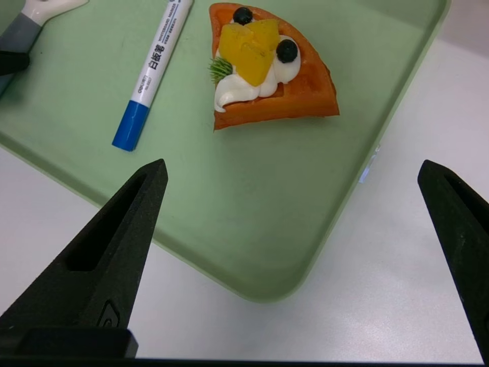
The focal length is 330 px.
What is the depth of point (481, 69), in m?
0.225
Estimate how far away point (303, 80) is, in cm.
20.9
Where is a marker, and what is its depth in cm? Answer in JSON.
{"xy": [175, 16], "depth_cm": 25.1}
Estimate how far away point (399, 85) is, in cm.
23.2
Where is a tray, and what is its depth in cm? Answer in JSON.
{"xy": [263, 176], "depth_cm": 24.6}
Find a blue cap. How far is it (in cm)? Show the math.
Location: (136, 111)
Endpoints: (122, 149), (140, 103)
Size in the image = sqrt((140 - 122)^2 + (149 - 103)^2) = 49 px
Physical size ≈ 3.8 cm
Distance from the camera = focal length * physical size / size in the image = 330 * 3.8 / 49 = 25.6 cm
